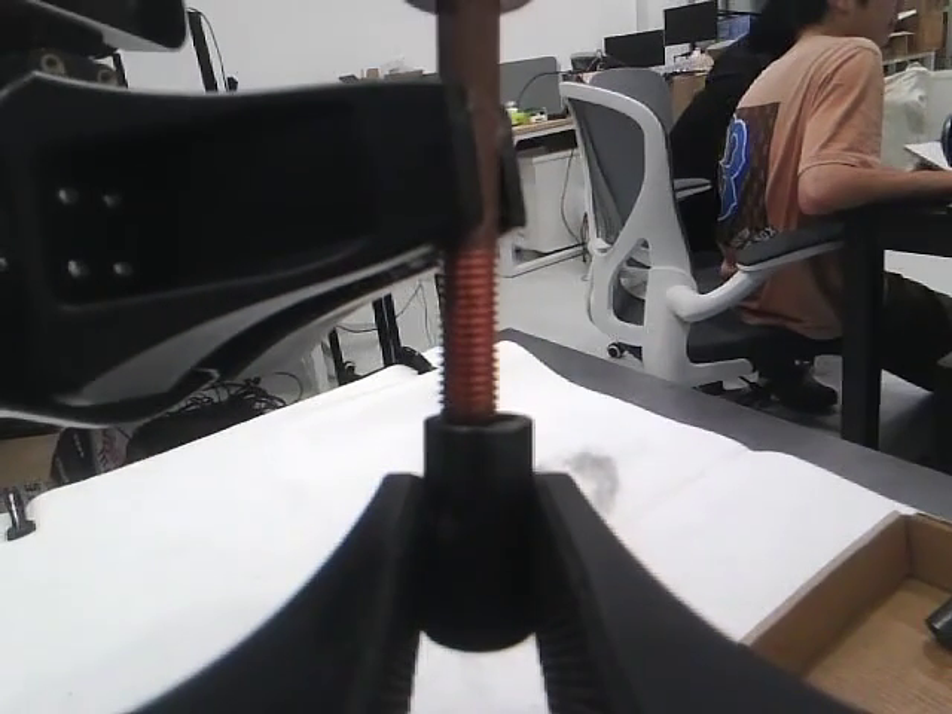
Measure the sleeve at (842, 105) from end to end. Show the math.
True size ≈ 18.2 cm
Edges: (839, 163), (846, 53)
Apparent size = √((846 − 839)² + (163 − 53)²) = 110 px
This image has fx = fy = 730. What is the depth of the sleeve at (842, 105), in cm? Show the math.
Distance from the camera = focal length × true size ÷ apparent size = 730 × 18.2 ÷ 110 = 120.8 cm
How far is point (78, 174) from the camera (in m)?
0.115
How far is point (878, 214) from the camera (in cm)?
125.5
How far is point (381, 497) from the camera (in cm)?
10.5
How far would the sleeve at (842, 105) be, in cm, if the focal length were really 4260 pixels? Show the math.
Distance from the camera = focal length × true size ÷ apparent size = 4260 × 18.2 ÷ 110 = 704.8 cm
